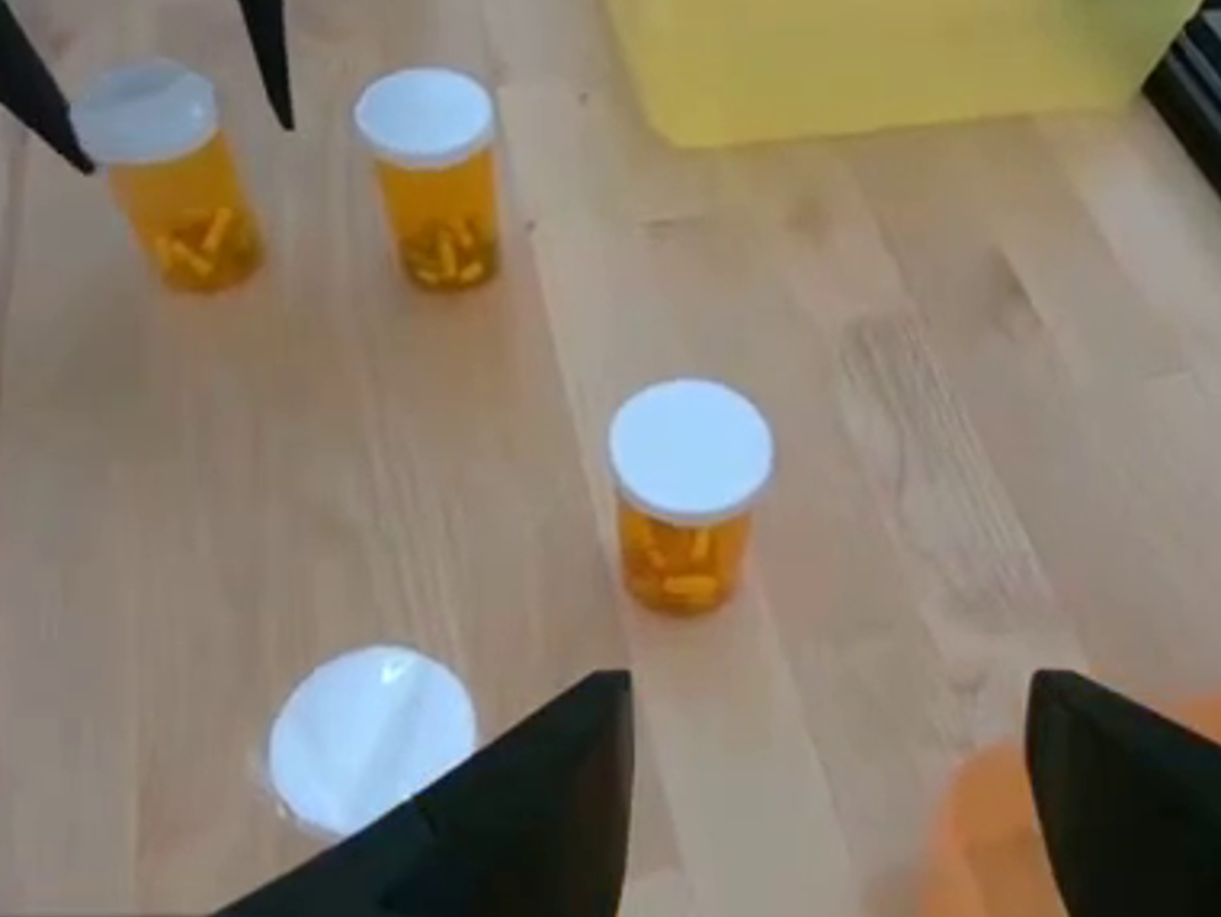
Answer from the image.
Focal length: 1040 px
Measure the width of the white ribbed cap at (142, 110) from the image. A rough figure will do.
44 mm
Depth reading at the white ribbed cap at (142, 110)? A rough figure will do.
332 mm
